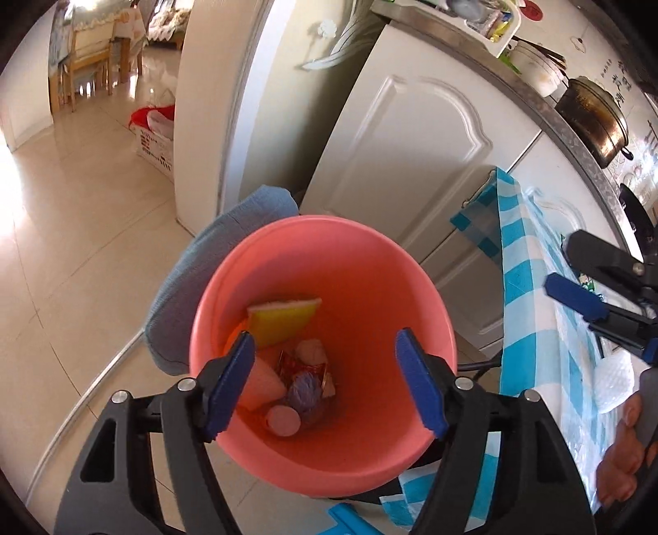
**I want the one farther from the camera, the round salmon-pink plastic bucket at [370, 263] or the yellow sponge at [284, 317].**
The yellow sponge

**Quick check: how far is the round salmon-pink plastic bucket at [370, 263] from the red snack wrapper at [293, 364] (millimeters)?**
191mm

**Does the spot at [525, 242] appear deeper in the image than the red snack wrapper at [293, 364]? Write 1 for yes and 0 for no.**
0

